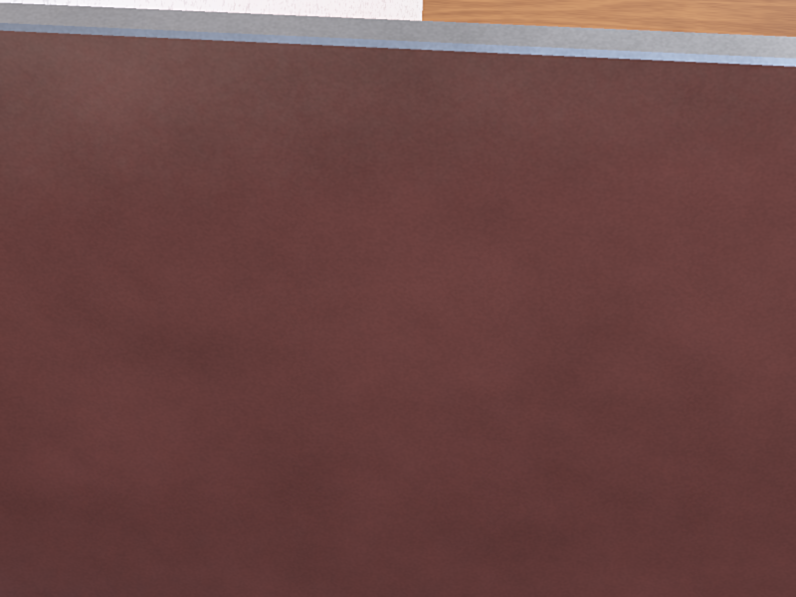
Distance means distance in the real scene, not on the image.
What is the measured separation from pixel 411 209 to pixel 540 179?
0.089 ft

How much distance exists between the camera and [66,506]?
45.6 centimetres

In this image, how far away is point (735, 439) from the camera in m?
0.408

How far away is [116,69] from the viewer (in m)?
0.350

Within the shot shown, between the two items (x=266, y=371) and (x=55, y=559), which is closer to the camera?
(x=266, y=371)

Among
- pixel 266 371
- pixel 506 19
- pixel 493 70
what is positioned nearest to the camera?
pixel 493 70

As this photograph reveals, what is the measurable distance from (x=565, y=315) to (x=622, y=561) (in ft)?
0.285

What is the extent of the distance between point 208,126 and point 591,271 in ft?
0.268

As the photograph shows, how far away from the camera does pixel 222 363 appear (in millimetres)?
409

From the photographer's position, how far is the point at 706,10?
2.779 meters

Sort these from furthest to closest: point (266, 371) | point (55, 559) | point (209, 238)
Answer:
point (55, 559) → point (266, 371) → point (209, 238)

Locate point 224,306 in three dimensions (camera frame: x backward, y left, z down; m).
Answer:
(-0.395, 0.037, 0.002)

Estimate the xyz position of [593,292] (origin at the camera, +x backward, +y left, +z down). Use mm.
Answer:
(-379, -40, -1)

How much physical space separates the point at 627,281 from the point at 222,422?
0.104 metres

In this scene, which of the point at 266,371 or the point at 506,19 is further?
the point at 506,19

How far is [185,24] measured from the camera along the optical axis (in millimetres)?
343

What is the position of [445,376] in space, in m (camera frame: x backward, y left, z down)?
(-0.403, -0.010, 0.017)

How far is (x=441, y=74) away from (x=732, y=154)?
57mm

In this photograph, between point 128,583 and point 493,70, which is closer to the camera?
point 493,70

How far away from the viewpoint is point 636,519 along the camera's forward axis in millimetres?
433

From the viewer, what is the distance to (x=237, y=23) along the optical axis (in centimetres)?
34.3

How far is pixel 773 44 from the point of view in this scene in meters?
0.333

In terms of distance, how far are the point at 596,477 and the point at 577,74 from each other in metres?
0.118
